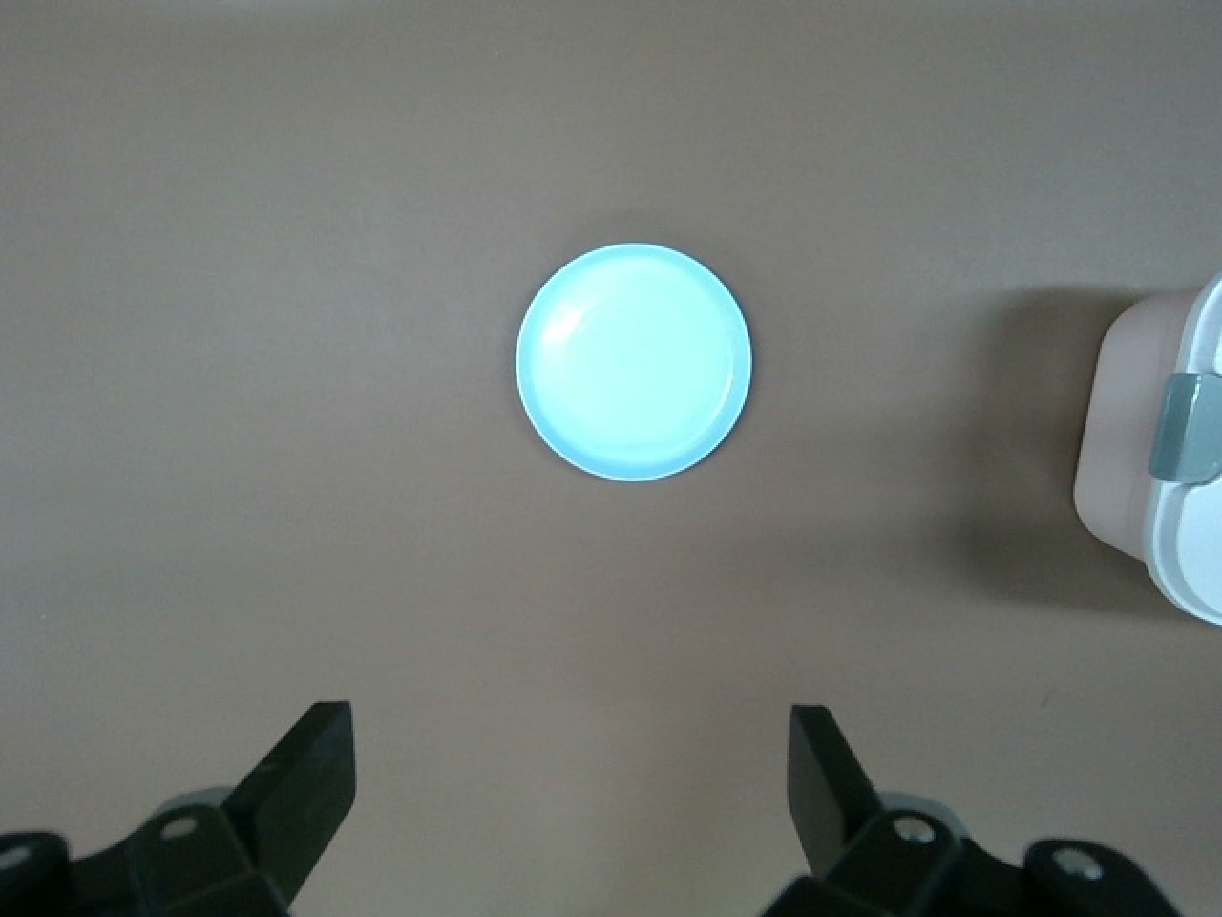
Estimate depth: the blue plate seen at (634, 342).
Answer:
Approximately 23.3in
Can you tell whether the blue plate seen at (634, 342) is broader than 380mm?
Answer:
No
